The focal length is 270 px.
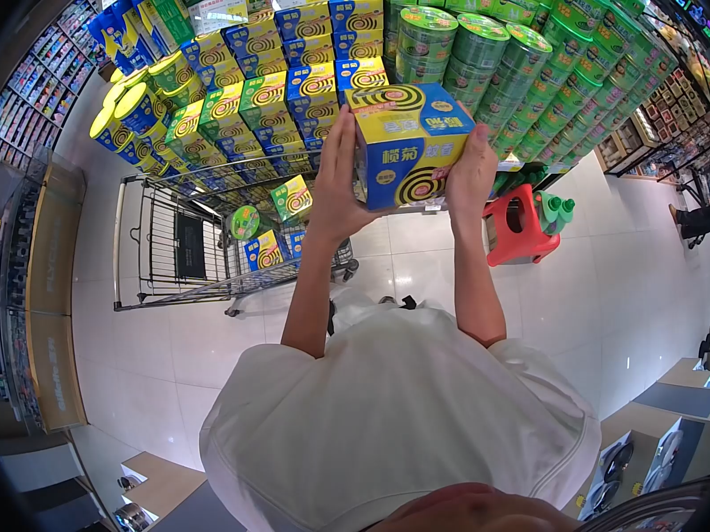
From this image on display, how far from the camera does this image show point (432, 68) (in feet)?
1.711

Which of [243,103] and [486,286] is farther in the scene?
[243,103]

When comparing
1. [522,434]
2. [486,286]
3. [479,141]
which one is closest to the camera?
[522,434]

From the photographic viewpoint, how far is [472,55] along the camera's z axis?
46.8 cm

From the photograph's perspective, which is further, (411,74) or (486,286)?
(411,74)

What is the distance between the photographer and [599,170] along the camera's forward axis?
1505mm

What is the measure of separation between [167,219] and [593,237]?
8.339 feet

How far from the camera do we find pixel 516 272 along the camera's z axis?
1494 mm

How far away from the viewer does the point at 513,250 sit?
1277 mm

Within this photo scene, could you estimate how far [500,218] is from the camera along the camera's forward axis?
126.4cm

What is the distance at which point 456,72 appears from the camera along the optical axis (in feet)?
1.766

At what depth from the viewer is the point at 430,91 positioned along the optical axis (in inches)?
11.66

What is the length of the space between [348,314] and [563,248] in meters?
1.657

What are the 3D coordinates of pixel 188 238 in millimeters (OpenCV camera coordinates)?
(-655, -100, 926)

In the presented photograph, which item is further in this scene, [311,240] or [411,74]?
[411,74]

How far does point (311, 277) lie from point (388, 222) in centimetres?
126.9

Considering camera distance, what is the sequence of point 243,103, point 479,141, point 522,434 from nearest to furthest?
point 522,434 < point 479,141 < point 243,103

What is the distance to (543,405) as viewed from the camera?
221 millimetres

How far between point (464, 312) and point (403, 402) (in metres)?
0.183

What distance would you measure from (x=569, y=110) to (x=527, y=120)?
6.85 inches

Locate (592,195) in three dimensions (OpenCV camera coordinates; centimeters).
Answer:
(187.6, -53.8, 149.6)

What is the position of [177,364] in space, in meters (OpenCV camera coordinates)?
(-1.206, 0.679, 1.480)

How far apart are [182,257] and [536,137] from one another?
143.8 cm
